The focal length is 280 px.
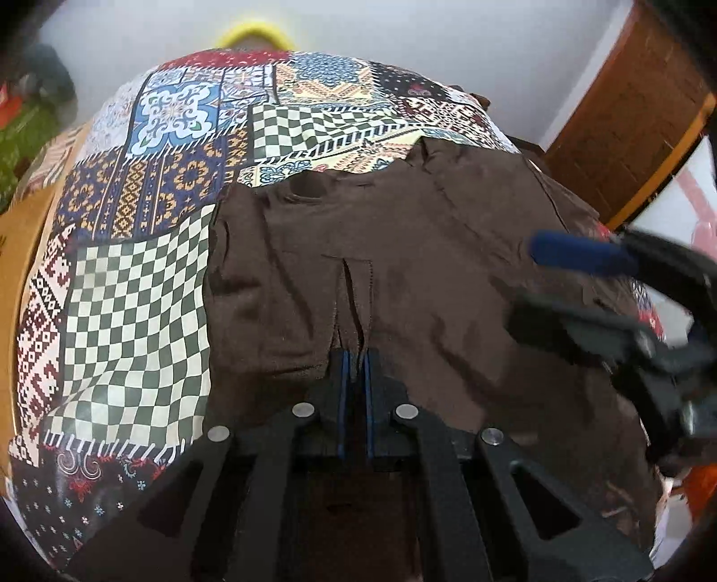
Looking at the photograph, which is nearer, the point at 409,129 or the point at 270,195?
the point at 270,195

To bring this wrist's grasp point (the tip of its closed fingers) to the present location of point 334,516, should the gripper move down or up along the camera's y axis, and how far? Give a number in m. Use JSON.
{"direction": "down", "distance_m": 0.061}

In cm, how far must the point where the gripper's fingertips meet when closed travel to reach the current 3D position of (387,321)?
2.3

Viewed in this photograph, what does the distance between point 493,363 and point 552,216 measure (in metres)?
0.16

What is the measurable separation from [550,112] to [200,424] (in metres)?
2.43

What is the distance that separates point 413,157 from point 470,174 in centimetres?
5.2

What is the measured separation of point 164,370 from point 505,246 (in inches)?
10.00

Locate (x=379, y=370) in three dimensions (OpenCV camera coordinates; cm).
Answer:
(0.7, 3.1, 10.0)

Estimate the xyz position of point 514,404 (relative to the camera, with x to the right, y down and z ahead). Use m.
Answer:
(0.084, 0.064, 0.123)

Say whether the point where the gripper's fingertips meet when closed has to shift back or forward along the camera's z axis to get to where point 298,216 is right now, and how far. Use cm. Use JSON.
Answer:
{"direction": "forward", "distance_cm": 3.8}

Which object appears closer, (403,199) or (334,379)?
(334,379)

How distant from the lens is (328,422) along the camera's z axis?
0.07 metres

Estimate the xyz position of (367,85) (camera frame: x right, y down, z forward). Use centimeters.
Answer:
(1.2, -34.4, 37.4)

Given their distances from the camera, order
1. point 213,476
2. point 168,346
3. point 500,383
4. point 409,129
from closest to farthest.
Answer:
point 213,476
point 500,383
point 168,346
point 409,129

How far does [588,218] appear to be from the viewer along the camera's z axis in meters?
0.23

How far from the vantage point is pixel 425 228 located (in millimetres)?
171

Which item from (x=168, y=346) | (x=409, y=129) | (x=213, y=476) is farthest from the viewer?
(x=409, y=129)

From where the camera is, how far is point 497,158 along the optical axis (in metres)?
0.22

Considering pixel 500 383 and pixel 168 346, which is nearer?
pixel 500 383

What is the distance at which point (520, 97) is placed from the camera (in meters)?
1.26

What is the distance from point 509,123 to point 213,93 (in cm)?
197.1

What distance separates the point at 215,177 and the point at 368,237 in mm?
186

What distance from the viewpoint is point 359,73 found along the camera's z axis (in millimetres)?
371

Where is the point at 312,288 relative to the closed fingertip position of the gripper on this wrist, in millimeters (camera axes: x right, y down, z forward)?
(-24, -35, 5)

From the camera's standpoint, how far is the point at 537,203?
0.20m

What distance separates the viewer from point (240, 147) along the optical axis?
0.825 feet

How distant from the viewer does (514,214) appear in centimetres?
19.3
